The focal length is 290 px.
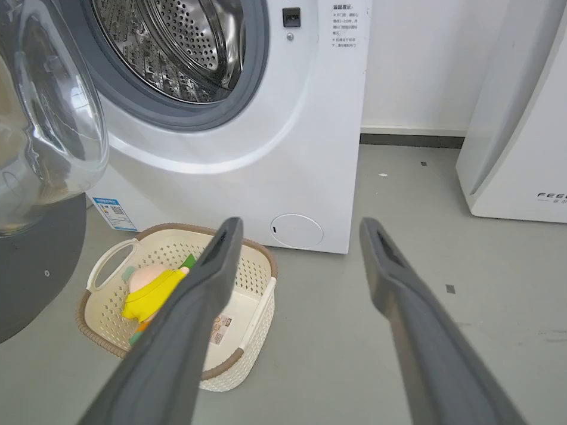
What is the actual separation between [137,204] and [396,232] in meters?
0.61

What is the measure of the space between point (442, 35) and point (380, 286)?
0.88 metres

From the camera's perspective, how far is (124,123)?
543 mm

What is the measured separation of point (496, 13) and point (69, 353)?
3.946 feet

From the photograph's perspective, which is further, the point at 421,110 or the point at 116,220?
the point at 421,110

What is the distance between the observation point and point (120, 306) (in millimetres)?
540

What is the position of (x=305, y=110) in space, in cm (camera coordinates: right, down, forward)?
(3.2, -15.1, 42.7)

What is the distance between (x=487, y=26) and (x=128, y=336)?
3.435 feet

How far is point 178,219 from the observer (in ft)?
2.23

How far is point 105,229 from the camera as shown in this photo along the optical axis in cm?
82.5

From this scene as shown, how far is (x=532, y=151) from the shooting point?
21.35 inches

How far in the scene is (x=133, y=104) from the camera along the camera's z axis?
1.695ft

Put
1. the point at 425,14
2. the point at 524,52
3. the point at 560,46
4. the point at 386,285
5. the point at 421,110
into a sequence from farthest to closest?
1. the point at 421,110
2. the point at 425,14
3. the point at 524,52
4. the point at 560,46
5. the point at 386,285

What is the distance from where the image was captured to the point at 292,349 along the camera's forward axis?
0.54 meters

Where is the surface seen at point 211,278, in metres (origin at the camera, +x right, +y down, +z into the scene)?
(-0.020, 0.018, 0.082)

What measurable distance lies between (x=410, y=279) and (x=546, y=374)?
23.79 inches

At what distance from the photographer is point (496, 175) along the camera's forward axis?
60.3cm

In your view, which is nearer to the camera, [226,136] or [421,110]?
[226,136]

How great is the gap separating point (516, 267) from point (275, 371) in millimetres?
546

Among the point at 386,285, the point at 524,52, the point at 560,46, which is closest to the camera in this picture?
the point at 386,285

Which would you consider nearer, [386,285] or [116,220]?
[386,285]

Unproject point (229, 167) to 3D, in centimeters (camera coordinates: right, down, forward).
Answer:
(-9.9, -8.3, 54.1)

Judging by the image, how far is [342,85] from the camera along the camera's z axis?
0.39m
